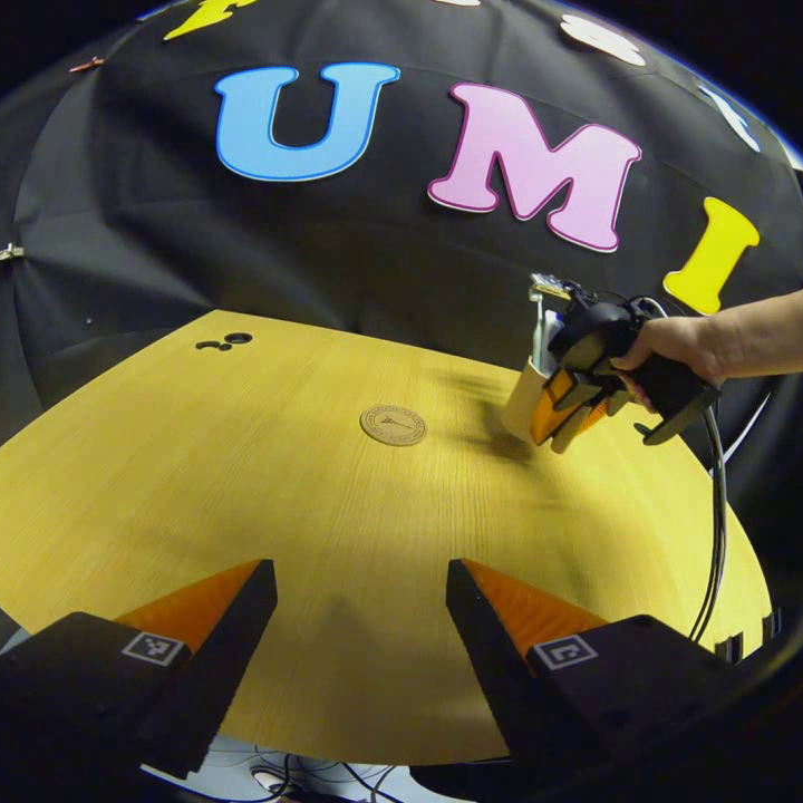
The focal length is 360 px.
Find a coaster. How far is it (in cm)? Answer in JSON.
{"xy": [393, 425], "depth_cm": 47.2}
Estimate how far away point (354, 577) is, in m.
0.266
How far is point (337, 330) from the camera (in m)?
0.739
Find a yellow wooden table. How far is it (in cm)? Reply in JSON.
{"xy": [279, 523], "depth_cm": 30.3}
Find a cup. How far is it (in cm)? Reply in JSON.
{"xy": [523, 400], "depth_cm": 43.2}
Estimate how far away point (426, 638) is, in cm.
21.9
